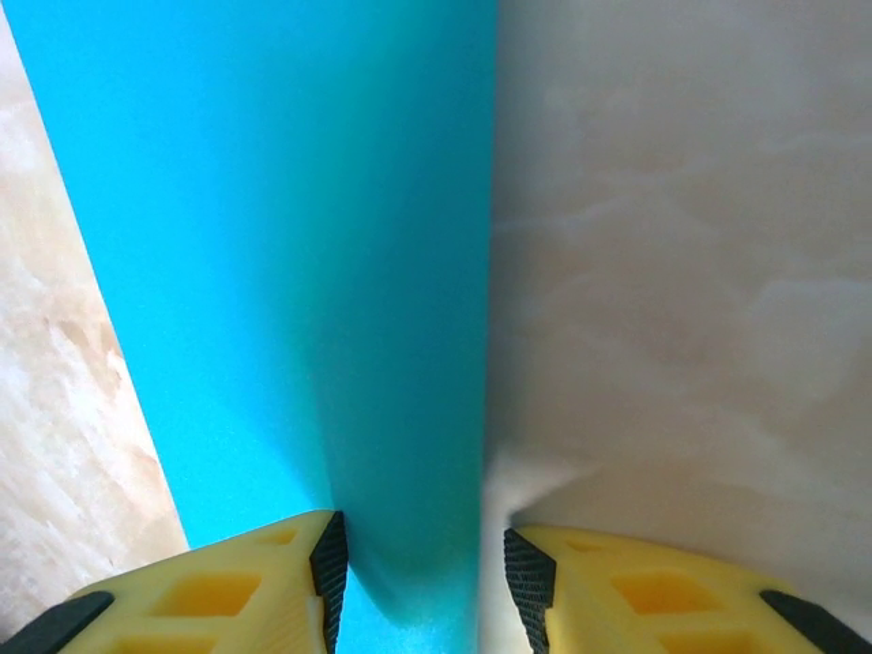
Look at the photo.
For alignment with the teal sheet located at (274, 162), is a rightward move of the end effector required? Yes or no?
No

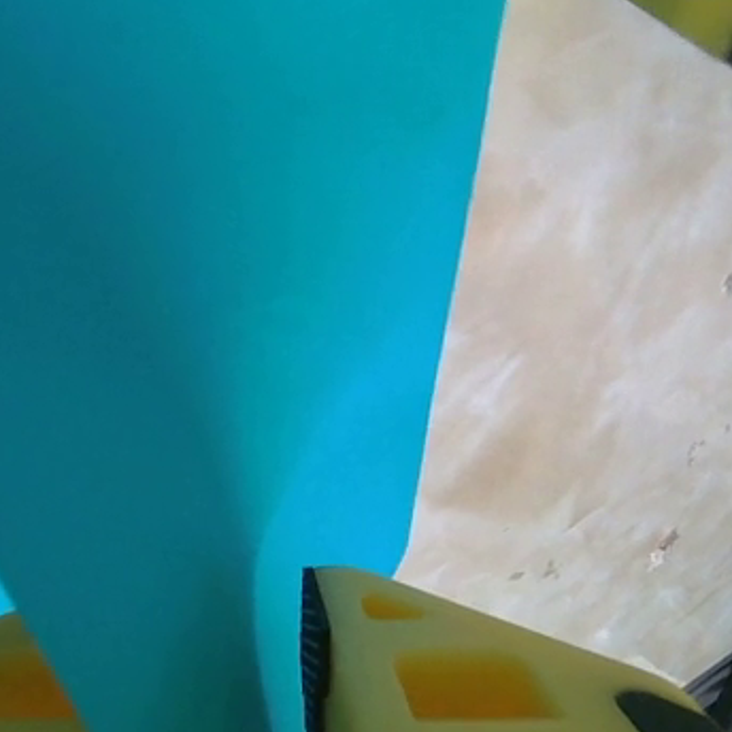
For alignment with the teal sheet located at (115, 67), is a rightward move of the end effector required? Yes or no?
No

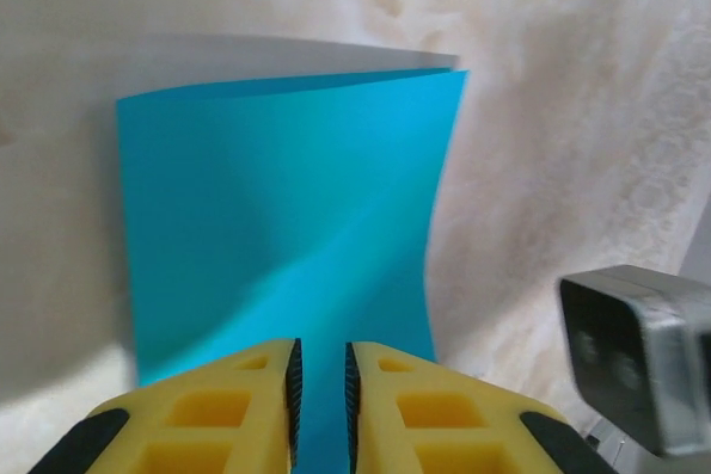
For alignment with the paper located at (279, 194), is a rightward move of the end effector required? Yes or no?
No

